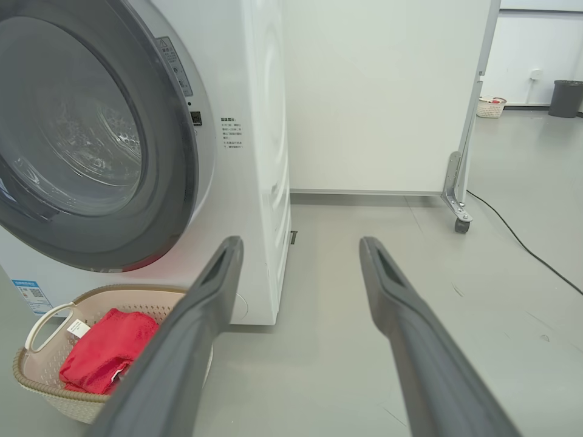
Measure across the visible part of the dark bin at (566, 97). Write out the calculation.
Actual size ≈ 25.8 cm
Edges: (552, 95), (582, 101)
Apparent size = sqrt((582 - 552)^2 + (101 - 95)^2) = 31 px
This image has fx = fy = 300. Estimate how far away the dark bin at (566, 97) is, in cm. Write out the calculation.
Depth = focal length * actual size / apparent size = 300 * 25.8 / 31 = 249.7 cm
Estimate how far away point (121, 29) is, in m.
0.32
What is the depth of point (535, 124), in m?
2.39
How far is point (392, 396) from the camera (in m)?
0.52
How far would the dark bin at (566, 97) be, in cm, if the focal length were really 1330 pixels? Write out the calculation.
Depth = focal length * actual size / apparent size = 1330 * 25.8 / 31 = 1106.9 cm
